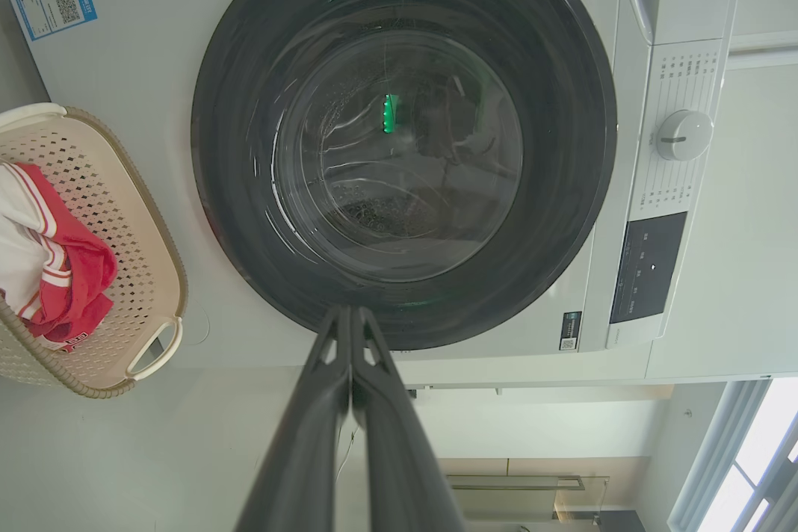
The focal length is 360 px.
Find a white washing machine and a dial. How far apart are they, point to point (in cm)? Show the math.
White washing machine: pixel (124, 61), depth: about 42.0 cm
Dial: pixel (681, 135), depth: about 40.7 cm
Offset across the image: about 66.1 cm
Depth offset = 42.0 - 40.7 = 1.3 cm
Total distance = sqrt(offset across the image^2 + depth offset^2) = sqrt(66.1^2 + 1.3^2) = 66.1 cm
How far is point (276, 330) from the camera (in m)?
0.57
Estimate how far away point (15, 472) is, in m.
0.42
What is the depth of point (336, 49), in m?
0.39
